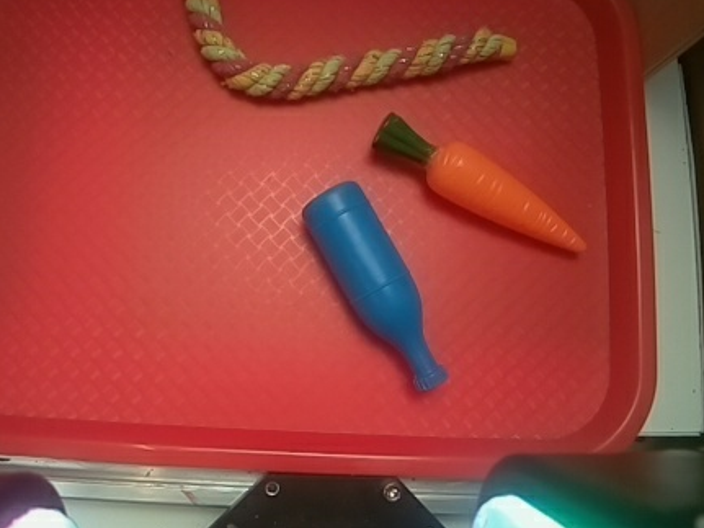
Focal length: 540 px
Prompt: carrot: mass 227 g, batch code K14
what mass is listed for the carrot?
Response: 227 g

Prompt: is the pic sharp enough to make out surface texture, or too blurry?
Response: Sharp enough, texture is visible

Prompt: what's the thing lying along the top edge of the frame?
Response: It's a twisted, rope-like piece in pink, yellow and pale green, bent at its left end.

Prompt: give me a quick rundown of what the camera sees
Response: A red textured tray fills most of the view, holding a blue toy bottle, a fake-looking carrot and a twisted multicoloured rope-like piece. The bottle is near the middle, with the carrot to its upper right and the twisted piece along the top. Parts of the gripper show along the bottom edge.

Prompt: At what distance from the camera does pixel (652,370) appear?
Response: Close to 0.304 m.

